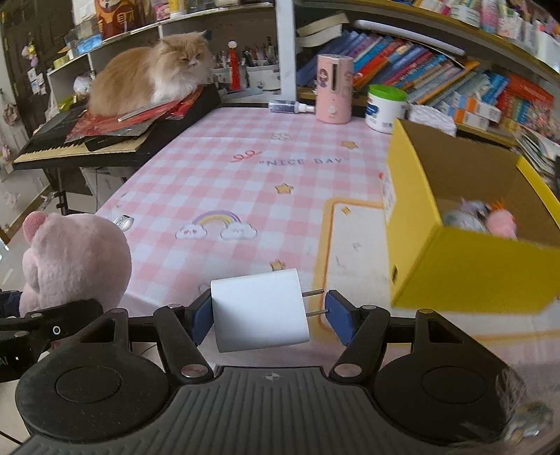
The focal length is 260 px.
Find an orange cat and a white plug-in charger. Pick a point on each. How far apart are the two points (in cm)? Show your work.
Orange cat: pixel (153, 71), depth ≈ 53.0 cm
White plug-in charger: pixel (259, 309), depth ≈ 12.4 cm
Difference across the image ≈ 53.6 cm
Depth difference = 53.0 - 12.4 = 40.6 cm
Total distance = √(difference across the image² + depth difference²) = √(53.6² + 40.6²) = 67.2 cm
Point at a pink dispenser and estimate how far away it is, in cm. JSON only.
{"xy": [333, 89], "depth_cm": 50.2}
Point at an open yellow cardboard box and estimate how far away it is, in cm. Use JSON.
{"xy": [465, 273], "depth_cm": 17.7}
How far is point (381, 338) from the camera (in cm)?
7.3
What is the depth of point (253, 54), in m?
0.732
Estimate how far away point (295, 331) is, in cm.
12.0
